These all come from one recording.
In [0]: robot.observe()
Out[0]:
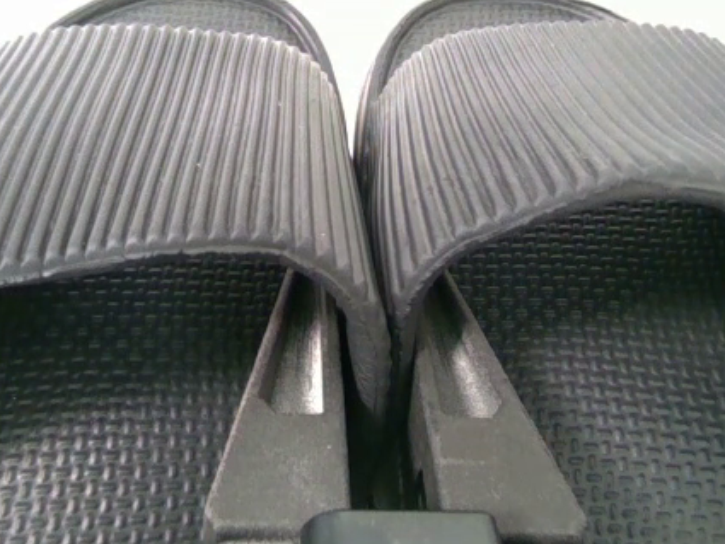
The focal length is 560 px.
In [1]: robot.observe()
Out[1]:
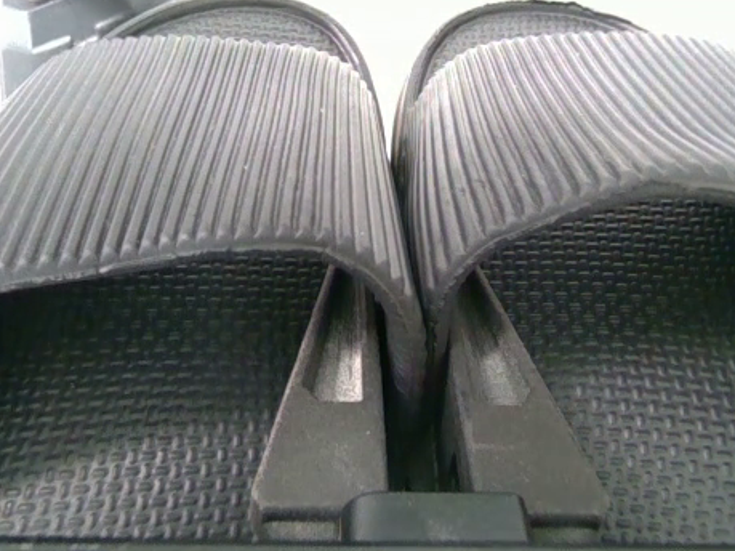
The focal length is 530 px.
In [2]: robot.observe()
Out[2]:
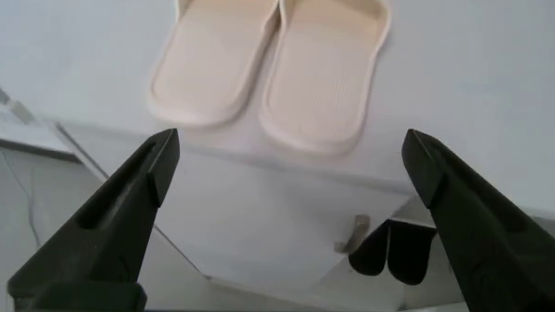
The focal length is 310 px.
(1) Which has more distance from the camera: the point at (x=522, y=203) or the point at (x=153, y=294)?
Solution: The point at (x=153, y=294).
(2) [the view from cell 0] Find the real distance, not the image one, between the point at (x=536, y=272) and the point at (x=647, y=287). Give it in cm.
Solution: 2.8 centimetres.
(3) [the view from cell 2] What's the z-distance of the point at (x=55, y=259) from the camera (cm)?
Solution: 6.5 centimetres.
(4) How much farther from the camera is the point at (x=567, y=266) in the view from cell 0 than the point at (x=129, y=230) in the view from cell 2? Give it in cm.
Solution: 4.1 centimetres.
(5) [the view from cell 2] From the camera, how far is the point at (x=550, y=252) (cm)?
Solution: 7.1 centimetres.
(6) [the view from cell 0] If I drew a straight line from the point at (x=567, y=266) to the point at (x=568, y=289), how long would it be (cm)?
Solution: 0.6 centimetres.
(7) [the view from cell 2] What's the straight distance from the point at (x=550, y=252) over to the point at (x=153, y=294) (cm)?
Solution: 85.5 centimetres.
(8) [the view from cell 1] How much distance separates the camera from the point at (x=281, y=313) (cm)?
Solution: 11.6 centimetres.
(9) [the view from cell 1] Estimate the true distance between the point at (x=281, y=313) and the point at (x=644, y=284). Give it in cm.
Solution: 9.1 centimetres.
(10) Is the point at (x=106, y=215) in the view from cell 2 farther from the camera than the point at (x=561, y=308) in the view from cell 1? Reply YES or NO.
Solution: NO.
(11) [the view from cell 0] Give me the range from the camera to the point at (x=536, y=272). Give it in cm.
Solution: 12.0 centimetres.
